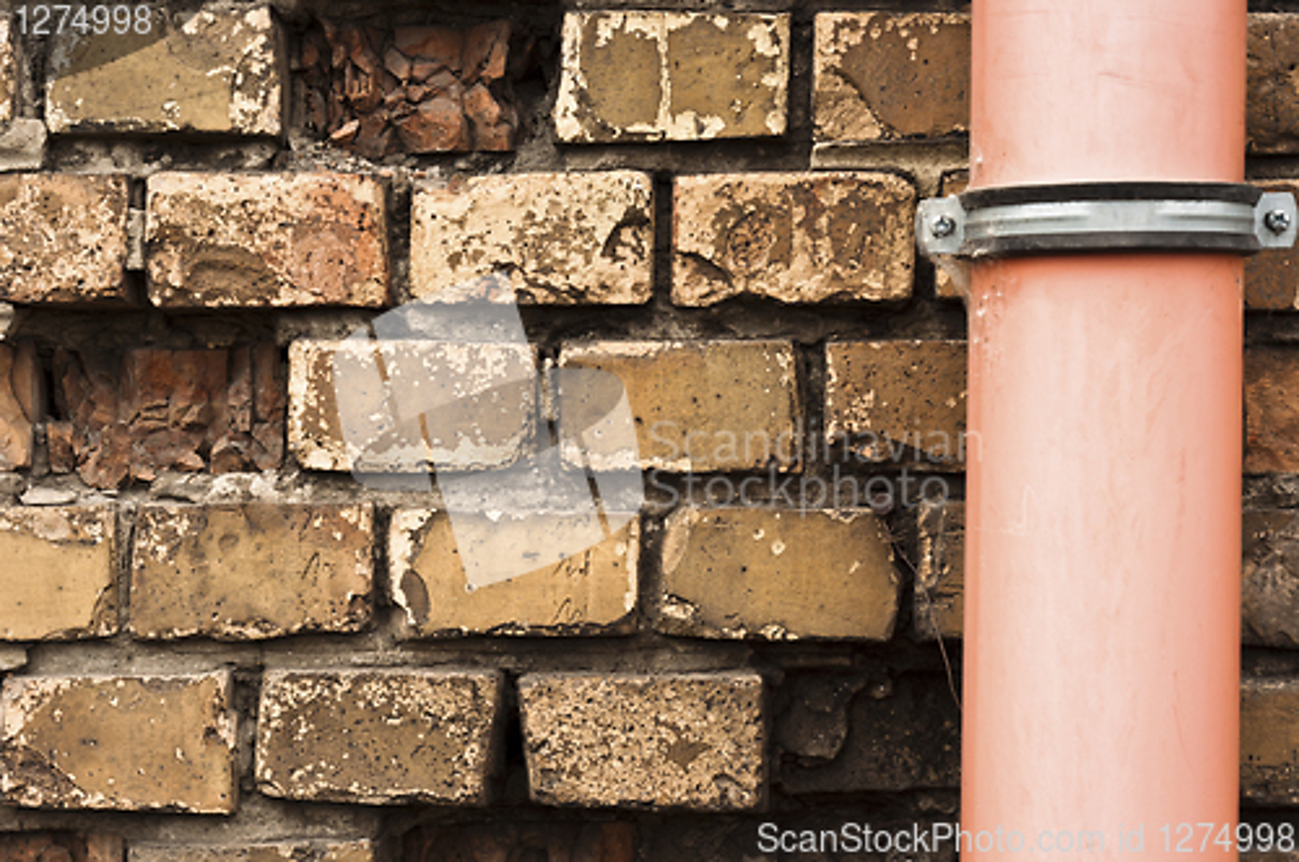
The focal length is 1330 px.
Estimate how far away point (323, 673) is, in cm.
66.3
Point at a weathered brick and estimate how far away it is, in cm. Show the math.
Position in the image: (520, 595)
Edge pixels: (390, 567), (637, 582)
Apparent size = sqrt((637 - 390)^2 + (582 - 567)^2) = 247 px
Actual size: about 12.3 cm
Distance = focal length * actual size / apparent size = 1330 * 12.3 / 247 = 66.2 cm
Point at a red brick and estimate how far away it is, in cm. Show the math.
Position in the image: (266, 240)
Edge pixels: (149, 237), (385, 242)
Apparent size = sqrt((385 - 149)^2 + (242 - 237)^2) = 236 px
Actual size: about 11.7 cm
Distance = focal length * actual size / apparent size = 1330 * 11.7 / 236 = 65.9 cm
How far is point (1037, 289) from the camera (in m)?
0.54
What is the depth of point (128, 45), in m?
0.67
